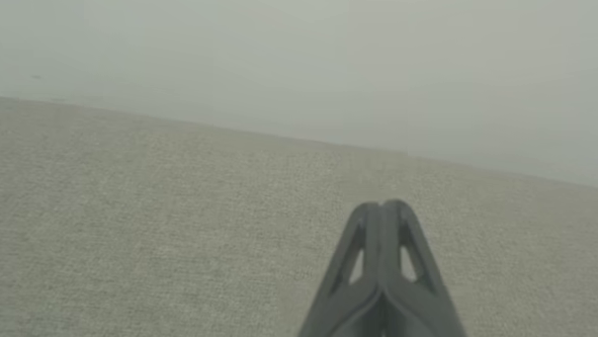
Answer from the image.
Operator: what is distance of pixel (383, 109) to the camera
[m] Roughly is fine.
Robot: In this image, the depth of pixel (383, 109) is roughly 0.66 meters.
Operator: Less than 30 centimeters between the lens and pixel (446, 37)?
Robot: No
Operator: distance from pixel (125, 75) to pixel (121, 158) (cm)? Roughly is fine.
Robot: The segment joining pixel (125, 75) and pixel (121, 158) has a length of 32 centimeters.
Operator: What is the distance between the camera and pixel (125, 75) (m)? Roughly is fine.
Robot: Seen from the camera, pixel (125, 75) lies at a depth of 0.69 meters.
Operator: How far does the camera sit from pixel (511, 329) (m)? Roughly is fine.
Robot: Along the camera's viewing axis, pixel (511, 329) is 0.27 meters out.
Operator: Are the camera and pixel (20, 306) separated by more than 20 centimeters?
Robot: Yes
